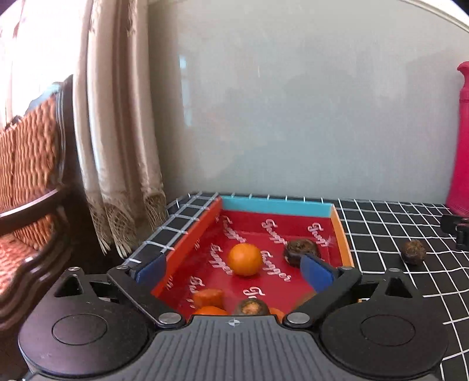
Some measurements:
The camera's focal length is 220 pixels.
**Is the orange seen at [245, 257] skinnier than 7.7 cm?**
yes

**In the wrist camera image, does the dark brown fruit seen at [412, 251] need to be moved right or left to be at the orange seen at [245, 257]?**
left

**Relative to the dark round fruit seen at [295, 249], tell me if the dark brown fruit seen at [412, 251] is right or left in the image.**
right

